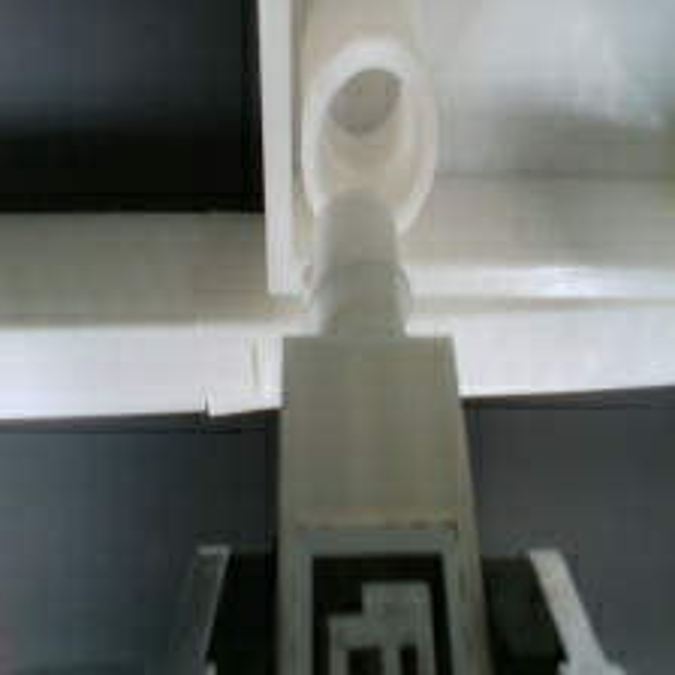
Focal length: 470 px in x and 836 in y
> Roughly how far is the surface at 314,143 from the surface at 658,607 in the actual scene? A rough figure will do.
Approximately 28 cm.
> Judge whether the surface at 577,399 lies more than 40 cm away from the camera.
No.
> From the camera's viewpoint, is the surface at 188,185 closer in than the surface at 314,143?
No.
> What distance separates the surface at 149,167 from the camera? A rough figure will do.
Approximately 15 cm.
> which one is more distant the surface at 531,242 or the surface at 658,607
The surface at 658,607.
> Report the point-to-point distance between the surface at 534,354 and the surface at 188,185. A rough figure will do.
Approximately 11 cm.
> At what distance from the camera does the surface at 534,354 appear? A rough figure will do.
Approximately 15 cm.
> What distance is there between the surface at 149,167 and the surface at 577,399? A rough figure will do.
Approximately 17 cm.
